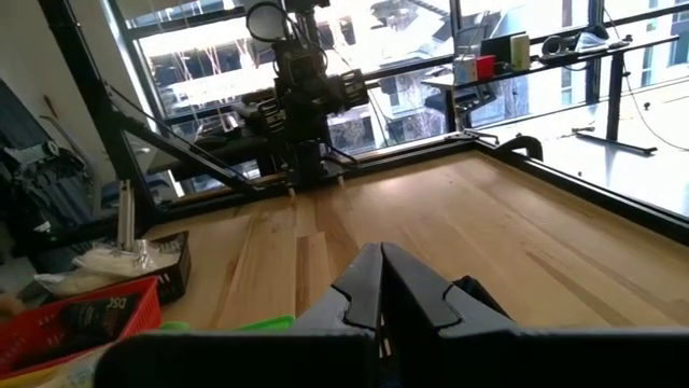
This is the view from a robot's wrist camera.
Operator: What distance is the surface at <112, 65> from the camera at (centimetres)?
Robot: 292.1 cm.
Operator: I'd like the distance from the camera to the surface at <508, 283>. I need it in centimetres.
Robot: 35.4 cm.
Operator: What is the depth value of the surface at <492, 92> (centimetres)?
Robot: 335.1 cm.
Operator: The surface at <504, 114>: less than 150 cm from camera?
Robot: No.
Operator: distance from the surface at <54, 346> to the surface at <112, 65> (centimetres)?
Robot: 331.4 cm.
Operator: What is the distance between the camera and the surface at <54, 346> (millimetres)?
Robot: 375 mm.
